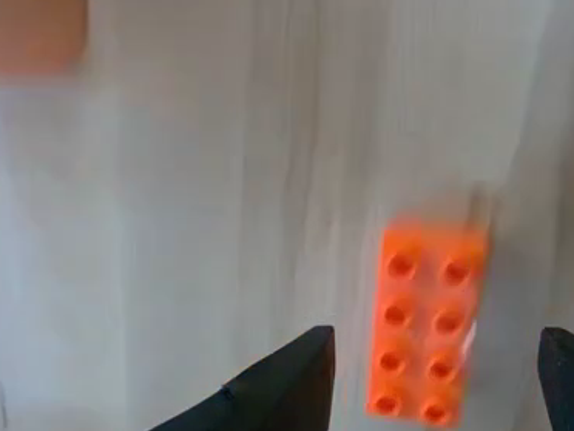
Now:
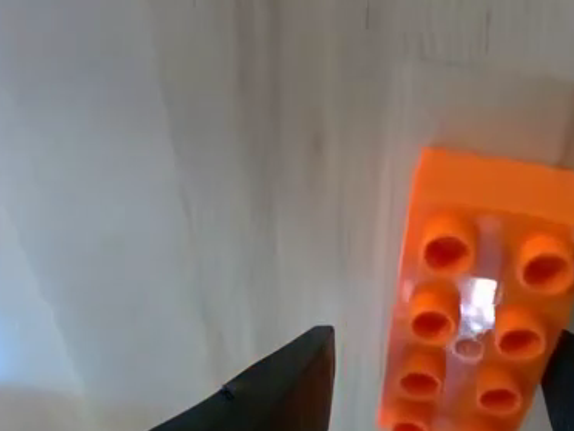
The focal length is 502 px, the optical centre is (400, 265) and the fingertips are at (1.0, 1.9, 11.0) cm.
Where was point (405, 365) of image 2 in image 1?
[382, 347]
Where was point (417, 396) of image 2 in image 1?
[390, 372]
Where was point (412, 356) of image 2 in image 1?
[386, 340]
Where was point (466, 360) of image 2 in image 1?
[419, 343]
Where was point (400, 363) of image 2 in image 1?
[379, 346]
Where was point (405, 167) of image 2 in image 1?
[379, 226]
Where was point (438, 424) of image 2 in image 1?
[405, 396]
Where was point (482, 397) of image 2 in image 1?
[430, 370]
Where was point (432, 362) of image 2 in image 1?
[398, 345]
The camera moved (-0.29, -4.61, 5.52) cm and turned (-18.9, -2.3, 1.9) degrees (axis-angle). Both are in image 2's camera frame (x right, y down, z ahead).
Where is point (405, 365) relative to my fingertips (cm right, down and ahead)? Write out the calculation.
In image 1: (382, 347)
Lens distortion: small
With the camera's turn undone = (382, 347) rotated by (18.9, 2.3, -1.9) degrees = (402, 180)
Parallax in y = 180 - 365 = -185 px
Pixels from centre = 180 - 265 = -85 px
Depth = (focal length · move down - pixels from centre · move ahead) / parallax = (502 · (-4.61) - (-85) · 5.52) / (-185) = (-2314.22 - (-469.2)) / (-185) = -1845.02 / (-185) = 10.0 cm
Right of the camera = (x - centre x) · depth / focal length = (405 - 400) · 10.0 / 502 = 0.1 cm
Down from the camera = (y - centre y) · depth / focal length = (365 - 265) · 10.0 / 502 = 2.0 cm
Offset = (right, down, depth) - fingertips = (0.1, 2.0, 10.0) - (1.0, 1.9, 11.0) = (-0.9, 0.1, -1.0) cm
Between the fingers? yes
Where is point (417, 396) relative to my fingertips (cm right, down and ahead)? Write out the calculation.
In image 1: (390, 372)
Lens distortion: small
With the camera's turn undone = (390, 372) rotated by (18.9, 2.3, -1.9) degrees = (411, 204)
Parallax in y = 204 - 396 = -192 px
Pixels from centre = 204 - 265 = -61 px
Depth = (focal length · move down - pixels from centre · move ahead) / parallax = (502 · (-4.61) - (-61) · 5.52) / (-192) = (-2314.22 - (-336.72)) / (-192) = -1977.5 / (-192) = 10.3 cm
Right of the camera = (x - centre x) · depth / focal length = (417 - 400) · 10.3 / 502 = 0.3 cm
Down from the camera = (y - centre y) · depth / focal length = (396 - 265) · 10.3 / 502 = 2.7 cm
Offset = (right, down, depth) - fingertips = (0.3, 2.7, 10.3) - (1.0, 1.9, 11.0) = (-0.7, 0.8, -0.7) cm
Between the fingers? yes
